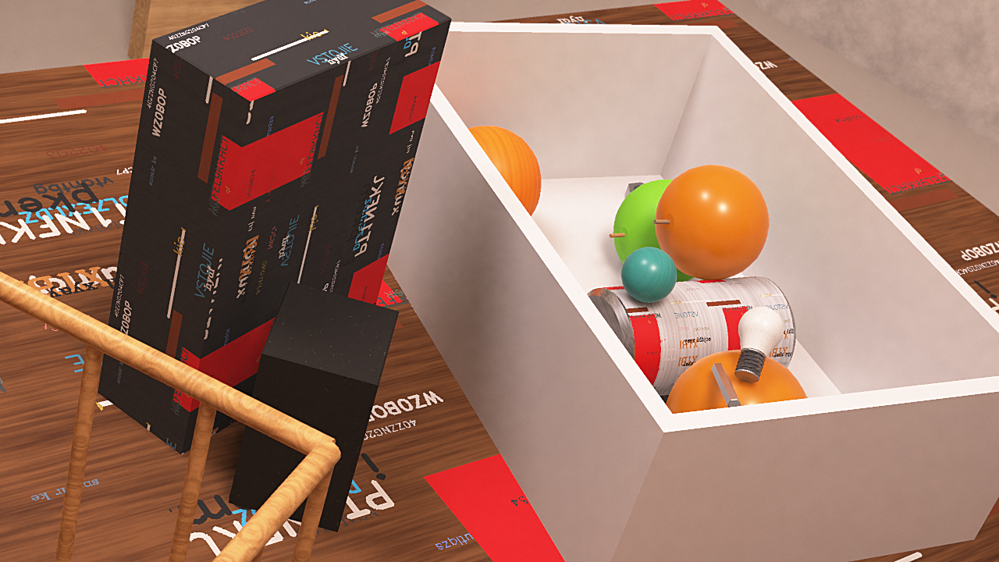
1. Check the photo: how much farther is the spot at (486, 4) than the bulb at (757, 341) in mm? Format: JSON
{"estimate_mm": 2445}
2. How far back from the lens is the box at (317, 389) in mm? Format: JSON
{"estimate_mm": 810}
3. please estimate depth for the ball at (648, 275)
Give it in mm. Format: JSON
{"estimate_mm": 951}
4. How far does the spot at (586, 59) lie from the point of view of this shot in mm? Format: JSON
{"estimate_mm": 1131}
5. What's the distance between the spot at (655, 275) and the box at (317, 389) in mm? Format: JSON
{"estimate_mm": 231}
